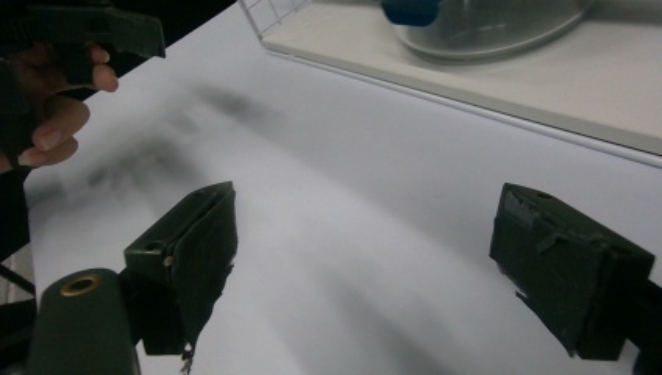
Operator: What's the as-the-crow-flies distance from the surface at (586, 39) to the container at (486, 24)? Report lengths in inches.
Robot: 2.3 inches
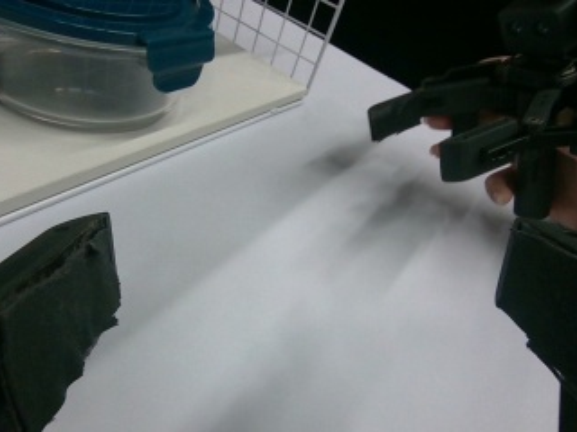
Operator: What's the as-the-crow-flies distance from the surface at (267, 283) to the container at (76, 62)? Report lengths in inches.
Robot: 6.0 inches
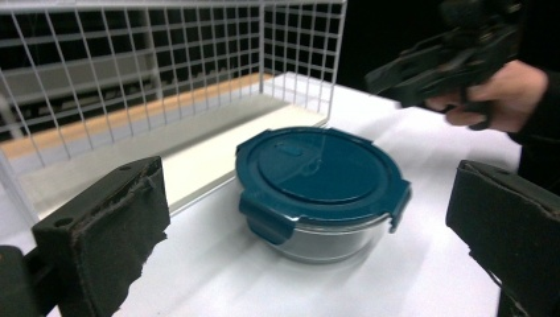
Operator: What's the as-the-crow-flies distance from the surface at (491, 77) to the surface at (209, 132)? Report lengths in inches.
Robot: 13.5 inches
